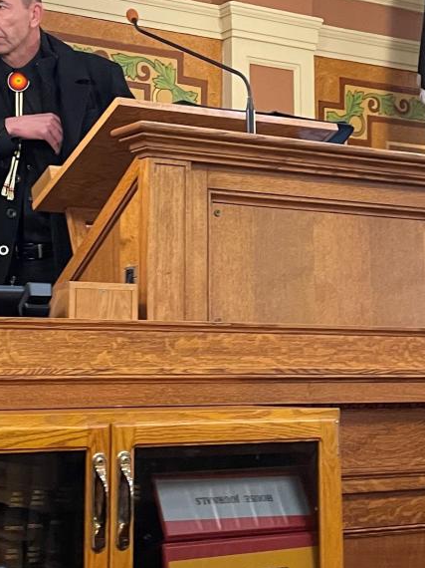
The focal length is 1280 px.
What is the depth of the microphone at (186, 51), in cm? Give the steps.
Opposite edges: (127, 9), (256, 124)
Physical span across the line of sight: about 32.4 cm
Span in pixels = sqrt((256 - 127)^2 + (124 - 9)^2) = 173 px
Depth = focal length * physical span / span in pixels = 1280 * 32.4 / 173 = 239.7 cm
